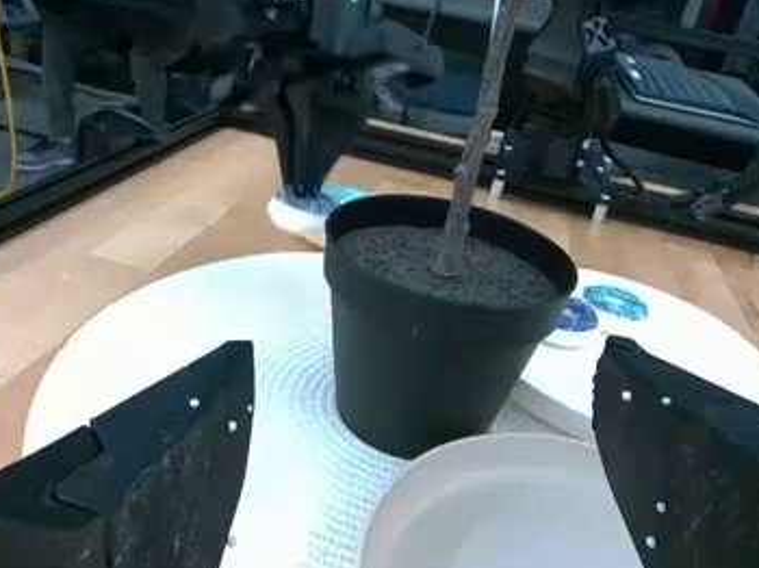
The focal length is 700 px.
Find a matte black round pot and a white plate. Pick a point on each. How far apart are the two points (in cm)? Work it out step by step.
Matte black round pot: pixel (432, 354), depth ≈ 30.1 cm
White plate: pixel (499, 556), depth ≈ 29.4 cm
Gap across the image ≈ 8.8 cm
Depth gap = 30.1 - 29.4 = 0.7 cm
Straight-line distance = √(gap across the image² + depth gap²) = √(8.8² + 0.7²) = 8.8 cm
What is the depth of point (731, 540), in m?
0.075
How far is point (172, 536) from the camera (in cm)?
7.0
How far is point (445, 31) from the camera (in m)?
1.081
